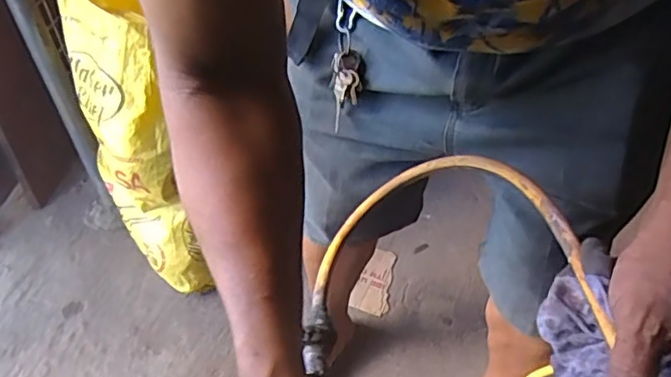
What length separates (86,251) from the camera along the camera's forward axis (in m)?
1.434

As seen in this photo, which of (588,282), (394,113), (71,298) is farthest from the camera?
(71,298)

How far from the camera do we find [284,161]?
17.35 inches

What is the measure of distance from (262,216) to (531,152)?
0.330 metres

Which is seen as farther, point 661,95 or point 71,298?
point 71,298

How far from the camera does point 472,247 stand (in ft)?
4.440

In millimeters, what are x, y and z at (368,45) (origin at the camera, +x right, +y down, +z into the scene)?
(35, -154, 629)

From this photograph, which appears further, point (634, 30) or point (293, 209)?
point (634, 30)

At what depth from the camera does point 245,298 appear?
404 millimetres

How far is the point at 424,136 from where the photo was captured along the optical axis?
2.177ft

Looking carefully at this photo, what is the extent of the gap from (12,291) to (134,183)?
0.490 meters

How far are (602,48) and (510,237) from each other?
241 mm

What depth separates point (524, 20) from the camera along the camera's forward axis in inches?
17.04

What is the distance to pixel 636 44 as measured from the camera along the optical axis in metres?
0.521

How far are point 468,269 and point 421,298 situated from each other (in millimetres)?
130

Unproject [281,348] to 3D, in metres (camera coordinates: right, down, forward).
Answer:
(-0.036, 0.107, 0.391)

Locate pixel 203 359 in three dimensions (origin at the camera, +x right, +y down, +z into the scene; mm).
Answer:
(-263, 342, 1176)

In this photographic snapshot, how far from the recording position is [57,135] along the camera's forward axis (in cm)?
156.7

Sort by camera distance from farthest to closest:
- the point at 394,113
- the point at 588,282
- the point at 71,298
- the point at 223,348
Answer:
1. the point at 71,298
2. the point at 223,348
3. the point at 394,113
4. the point at 588,282

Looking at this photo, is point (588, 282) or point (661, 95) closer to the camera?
point (588, 282)

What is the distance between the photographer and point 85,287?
1364mm

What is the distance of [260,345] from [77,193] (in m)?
1.367

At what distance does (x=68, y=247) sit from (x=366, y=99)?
3.525 feet
